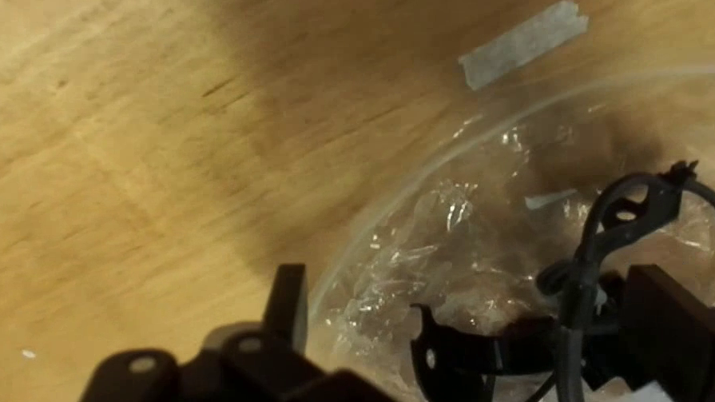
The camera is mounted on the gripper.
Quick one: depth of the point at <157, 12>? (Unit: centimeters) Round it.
19 cm

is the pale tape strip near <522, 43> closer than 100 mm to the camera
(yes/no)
No

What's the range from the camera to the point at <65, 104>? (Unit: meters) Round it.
0.20 m

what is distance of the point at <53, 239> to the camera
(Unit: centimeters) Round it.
22 cm

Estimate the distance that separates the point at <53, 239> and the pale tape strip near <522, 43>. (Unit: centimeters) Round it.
18 cm

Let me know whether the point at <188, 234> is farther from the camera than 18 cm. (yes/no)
Yes

